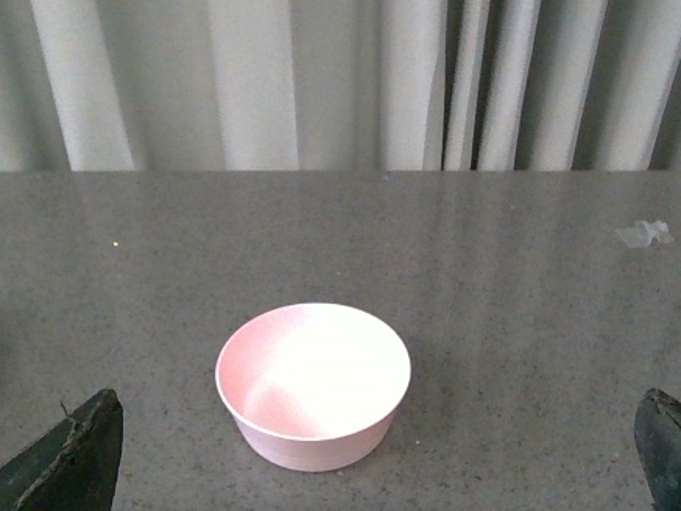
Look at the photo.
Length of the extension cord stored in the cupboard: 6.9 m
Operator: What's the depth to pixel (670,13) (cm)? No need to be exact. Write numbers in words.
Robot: sixty-two centimetres
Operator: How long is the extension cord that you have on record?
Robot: It's 6.9 m long.
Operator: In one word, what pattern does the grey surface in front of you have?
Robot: Speckled
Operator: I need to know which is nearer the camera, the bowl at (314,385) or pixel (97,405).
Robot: pixel (97,405)
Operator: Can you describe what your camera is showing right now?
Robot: A round pink bowl sits empty on a grey speckled surface, with the dark tips of my gripper at the left and right edges. Behind the surface hangs a pale grey curtain, and a small translucent scrap lies off to the right.
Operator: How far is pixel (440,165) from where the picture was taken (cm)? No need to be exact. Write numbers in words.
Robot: seventy-three centimetres
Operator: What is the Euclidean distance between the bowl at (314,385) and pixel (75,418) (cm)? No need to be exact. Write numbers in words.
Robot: thirty-five centimetres
